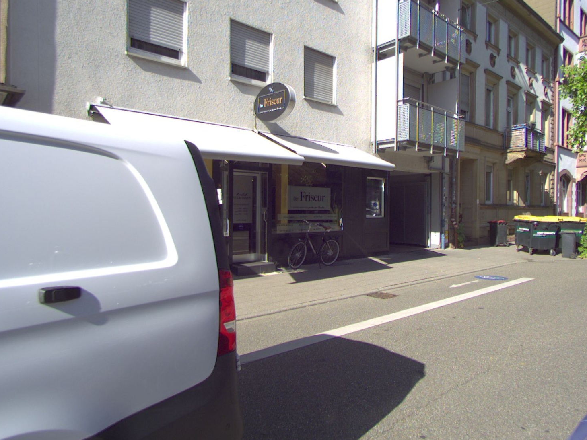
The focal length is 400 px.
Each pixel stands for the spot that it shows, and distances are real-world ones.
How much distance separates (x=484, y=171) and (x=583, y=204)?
1563 centimetres

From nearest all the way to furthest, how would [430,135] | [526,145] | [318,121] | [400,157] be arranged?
[318,121]
[430,135]
[400,157]
[526,145]

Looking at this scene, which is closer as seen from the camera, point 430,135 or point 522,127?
point 430,135

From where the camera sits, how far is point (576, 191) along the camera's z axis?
25.6 m

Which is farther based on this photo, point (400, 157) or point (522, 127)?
point (522, 127)

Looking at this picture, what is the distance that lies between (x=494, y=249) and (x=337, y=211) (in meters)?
7.08

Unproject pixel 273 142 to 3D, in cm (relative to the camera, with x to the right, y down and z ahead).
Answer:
(-41, -154, 815)

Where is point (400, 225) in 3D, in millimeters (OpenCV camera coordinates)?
(4373, 223, 16262)

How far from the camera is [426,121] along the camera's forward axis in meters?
11.5

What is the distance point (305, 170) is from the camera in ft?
40.5

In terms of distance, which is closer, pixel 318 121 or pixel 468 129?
pixel 318 121

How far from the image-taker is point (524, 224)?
14.8 m

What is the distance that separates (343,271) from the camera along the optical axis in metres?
9.66

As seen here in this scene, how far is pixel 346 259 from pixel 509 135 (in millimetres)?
11706

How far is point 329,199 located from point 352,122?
237 centimetres

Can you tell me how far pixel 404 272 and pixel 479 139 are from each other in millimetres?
9455

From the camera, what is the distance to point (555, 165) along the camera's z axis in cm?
2275

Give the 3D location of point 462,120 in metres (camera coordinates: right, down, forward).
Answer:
(6.62, -3.77, 15.65)

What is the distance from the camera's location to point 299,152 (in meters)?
8.11

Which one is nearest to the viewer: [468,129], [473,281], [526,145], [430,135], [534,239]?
[473,281]

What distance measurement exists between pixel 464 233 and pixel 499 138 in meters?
5.53

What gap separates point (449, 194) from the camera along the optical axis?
15.2m

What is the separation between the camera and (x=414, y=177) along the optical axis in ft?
52.2
